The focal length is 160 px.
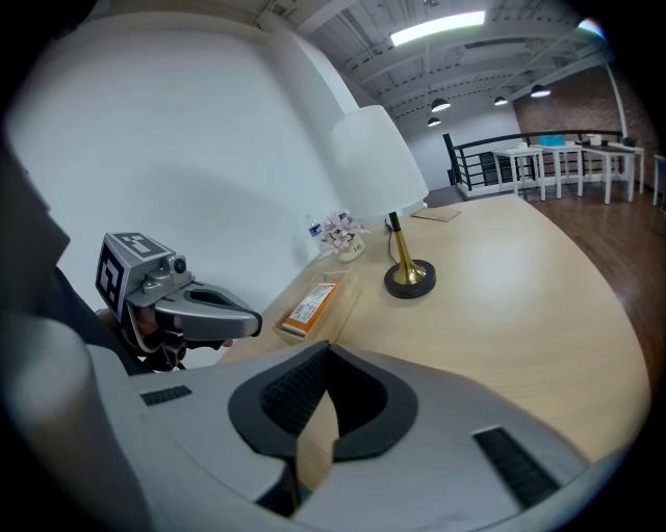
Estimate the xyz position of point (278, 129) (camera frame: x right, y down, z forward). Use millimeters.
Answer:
(-308, -755, 691)

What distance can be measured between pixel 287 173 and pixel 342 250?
20.53 inches

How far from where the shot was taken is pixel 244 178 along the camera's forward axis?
55.4 centimetres

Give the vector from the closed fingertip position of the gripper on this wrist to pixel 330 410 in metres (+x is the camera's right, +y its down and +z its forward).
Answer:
(0.002, 0.192, 0.099)

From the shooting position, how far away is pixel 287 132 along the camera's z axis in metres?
0.740

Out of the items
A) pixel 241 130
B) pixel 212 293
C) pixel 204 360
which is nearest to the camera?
pixel 212 293

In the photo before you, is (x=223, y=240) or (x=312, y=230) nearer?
(x=223, y=240)

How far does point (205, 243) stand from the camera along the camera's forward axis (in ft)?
1.452

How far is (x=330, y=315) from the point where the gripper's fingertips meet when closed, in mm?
222

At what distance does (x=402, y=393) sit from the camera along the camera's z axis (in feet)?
0.165

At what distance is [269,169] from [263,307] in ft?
2.043

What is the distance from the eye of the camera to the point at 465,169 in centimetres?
235.9

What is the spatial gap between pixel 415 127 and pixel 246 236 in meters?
6.084

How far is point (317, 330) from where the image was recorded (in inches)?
11.37

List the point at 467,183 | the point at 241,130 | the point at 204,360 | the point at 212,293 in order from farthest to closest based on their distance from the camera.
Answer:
1. the point at 467,183
2. the point at 241,130
3. the point at 204,360
4. the point at 212,293

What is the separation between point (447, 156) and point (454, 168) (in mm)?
1317

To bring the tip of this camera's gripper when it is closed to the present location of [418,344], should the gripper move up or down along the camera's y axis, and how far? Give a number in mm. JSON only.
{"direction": "down", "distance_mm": 89}

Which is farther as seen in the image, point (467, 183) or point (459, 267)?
point (467, 183)

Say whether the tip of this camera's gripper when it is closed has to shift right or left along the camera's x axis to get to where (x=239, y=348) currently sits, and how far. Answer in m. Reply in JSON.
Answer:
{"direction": "left", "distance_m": 0.295}

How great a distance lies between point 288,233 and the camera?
0.718 m

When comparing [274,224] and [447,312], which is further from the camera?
[274,224]

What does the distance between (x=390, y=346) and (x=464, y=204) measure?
72.7cm

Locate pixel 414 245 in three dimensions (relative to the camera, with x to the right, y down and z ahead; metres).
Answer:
(0.278, -0.064, 0.503)

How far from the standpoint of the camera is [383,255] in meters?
0.549

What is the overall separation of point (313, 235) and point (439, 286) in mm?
567

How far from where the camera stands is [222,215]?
489 mm

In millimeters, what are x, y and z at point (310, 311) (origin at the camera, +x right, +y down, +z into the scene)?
(-49, 101, 328)
